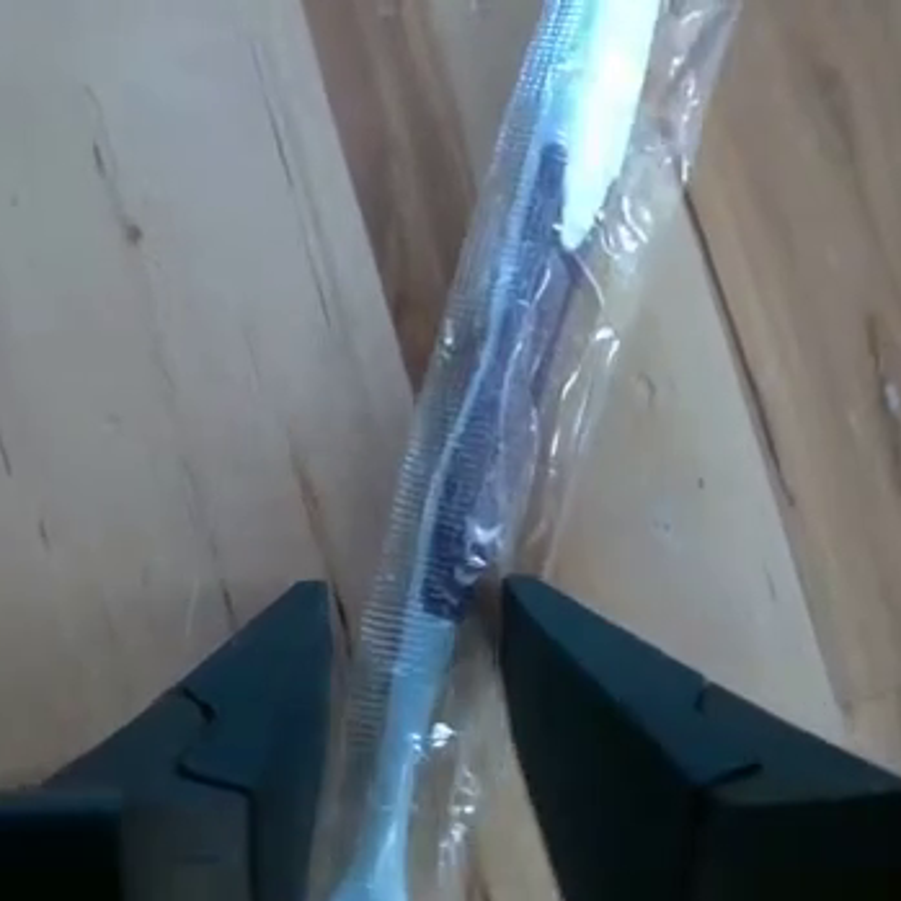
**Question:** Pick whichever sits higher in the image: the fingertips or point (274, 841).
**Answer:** the fingertips

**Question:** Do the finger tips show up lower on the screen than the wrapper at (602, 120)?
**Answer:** yes

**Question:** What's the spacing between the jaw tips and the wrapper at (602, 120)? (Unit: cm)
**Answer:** 6.4 centimeters

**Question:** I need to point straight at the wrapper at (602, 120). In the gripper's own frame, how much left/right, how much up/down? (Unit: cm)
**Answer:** 2.1 centimeters to the right and 5.9 centimeters up

